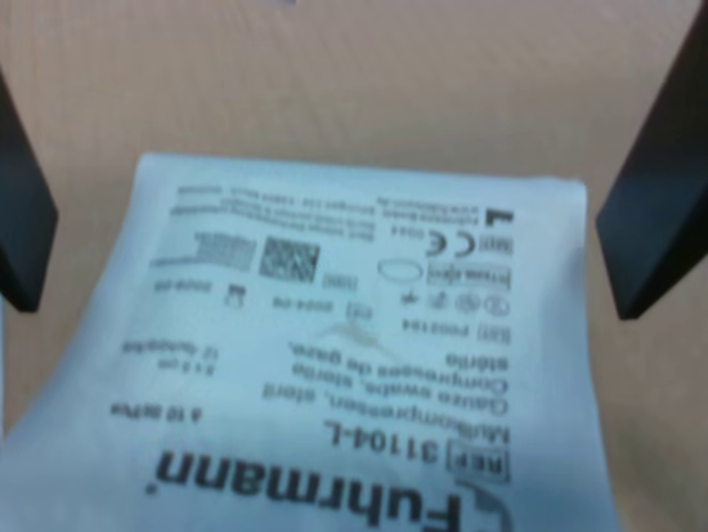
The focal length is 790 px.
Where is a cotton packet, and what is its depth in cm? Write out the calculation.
Pixel: (309, 425)
Edge pixels: (48, 385), (591, 385)
Size in pixels = 591 − 48 = 543 px
Actual size ≈ 7.2 cm
Depth = focal length × actual size ÷ size in pixels = 790 × 7.2 ÷ 543 = 10.5 cm
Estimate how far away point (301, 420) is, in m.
0.10
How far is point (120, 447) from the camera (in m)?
0.10
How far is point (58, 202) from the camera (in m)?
0.17
